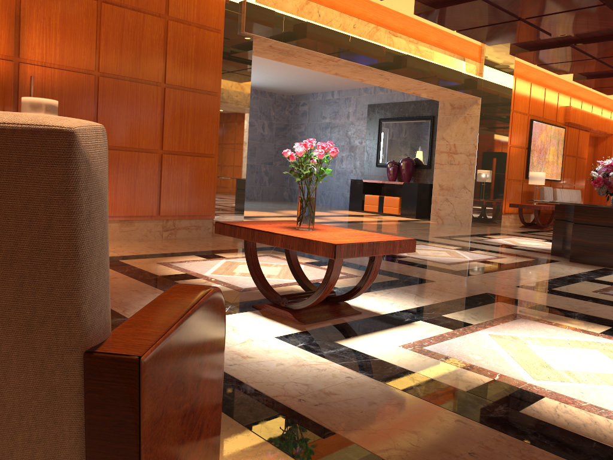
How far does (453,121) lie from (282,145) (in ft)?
22.9

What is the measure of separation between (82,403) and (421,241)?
294 inches

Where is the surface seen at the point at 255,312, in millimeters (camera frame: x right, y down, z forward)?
(-326, 660, 3382)

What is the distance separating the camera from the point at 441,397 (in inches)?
87.1

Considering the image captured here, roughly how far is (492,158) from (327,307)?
30.7 ft

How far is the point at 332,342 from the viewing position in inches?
113

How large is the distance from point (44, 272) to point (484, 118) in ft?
37.7

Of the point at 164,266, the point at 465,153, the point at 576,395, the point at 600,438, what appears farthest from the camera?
the point at 465,153

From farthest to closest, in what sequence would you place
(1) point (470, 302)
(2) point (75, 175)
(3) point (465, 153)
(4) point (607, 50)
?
(3) point (465, 153) → (4) point (607, 50) → (1) point (470, 302) → (2) point (75, 175)

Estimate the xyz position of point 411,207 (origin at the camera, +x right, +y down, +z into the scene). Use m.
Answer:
(2.54, -0.03, 12.84)

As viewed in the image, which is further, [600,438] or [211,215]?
[211,215]

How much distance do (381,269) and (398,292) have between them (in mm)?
1066

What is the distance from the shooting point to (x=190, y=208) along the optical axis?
6.77 meters

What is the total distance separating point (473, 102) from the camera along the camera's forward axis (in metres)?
11.3

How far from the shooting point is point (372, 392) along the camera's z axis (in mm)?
2218

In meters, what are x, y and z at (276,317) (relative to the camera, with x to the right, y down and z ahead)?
(-0.18, 0.67, 3.30)

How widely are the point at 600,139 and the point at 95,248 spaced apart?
61.3ft

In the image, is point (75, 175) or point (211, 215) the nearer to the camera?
point (75, 175)

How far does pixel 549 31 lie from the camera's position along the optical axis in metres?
8.03

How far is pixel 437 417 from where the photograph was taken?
2023mm

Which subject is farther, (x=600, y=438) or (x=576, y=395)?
(x=576, y=395)

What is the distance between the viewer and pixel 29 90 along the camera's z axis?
5.40 metres

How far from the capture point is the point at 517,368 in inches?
104
